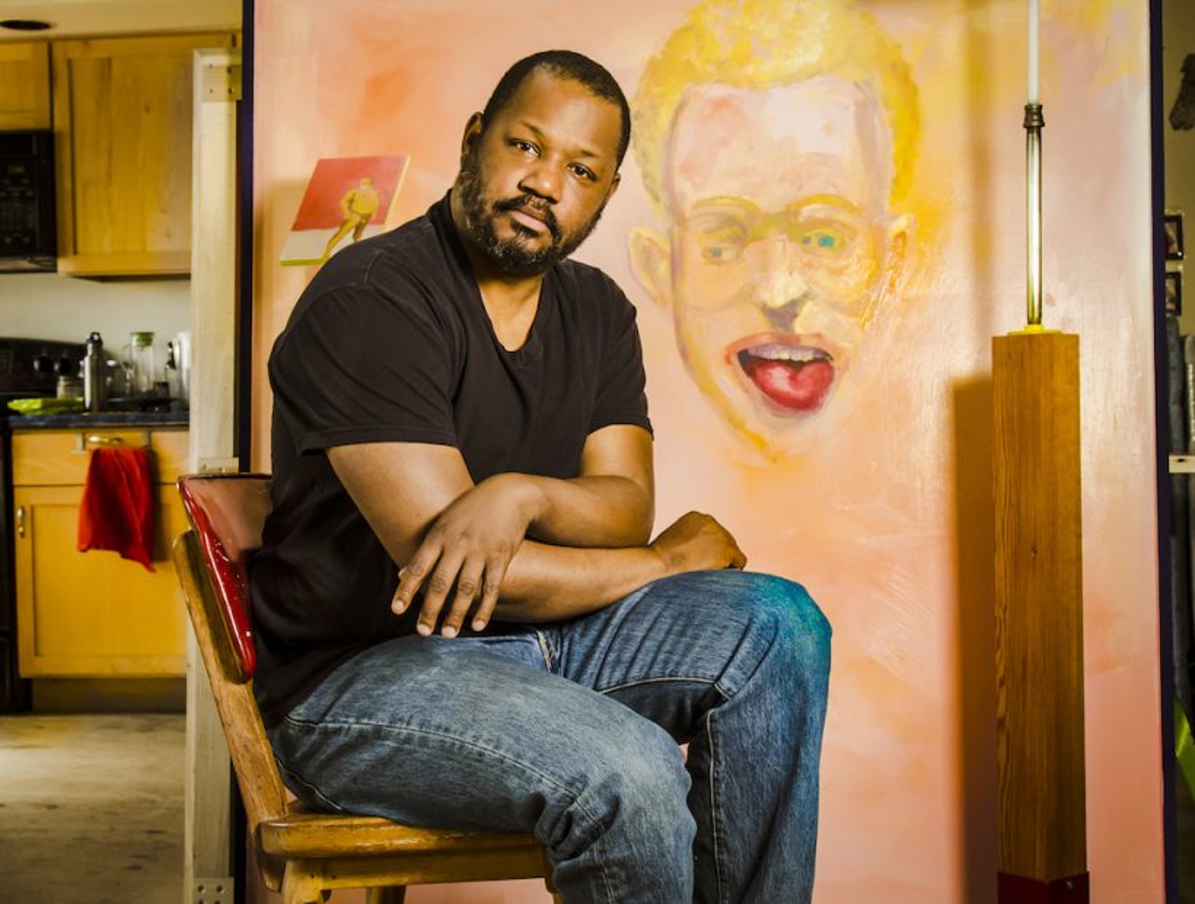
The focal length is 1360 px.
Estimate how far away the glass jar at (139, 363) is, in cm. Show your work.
Edges: (140, 331), (140, 395)
True size ≈ 23.2 cm
Apparent size = 395 - 331 = 64 px
Distance = focal length × true size / apparent size = 1360 × 23.2 / 64 = 493.0 cm
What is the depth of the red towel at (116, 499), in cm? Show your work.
Edges: (129, 445), (122, 558)
True size ≈ 34.7 cm
Apparent size = √((129 - 122)² + (558 - 445)²) = 113 px
Distance = focal length × true size / apparent size = 1360 × 34.7 / 113 = 417.6 cm
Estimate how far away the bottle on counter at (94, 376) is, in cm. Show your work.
Edges: (94, 331), (94, 412)
True size ≈ 27.5 cm
Apparent size = 412 - 331 = 81 px
Distance = focal length × true size / apparent size = 1360 × 27.5 / 81 = 461.7 cm
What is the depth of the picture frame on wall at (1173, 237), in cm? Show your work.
Edges: (1173, 213), (1175, 261)
True size ≈ 12.0 cm
Apparent size = √((1175 - 1173)² + (261 - 213)²) = 48 px
Distance = focal length × true size / apparent size = 1360 × 12.0 / 48 = 340.0 cm
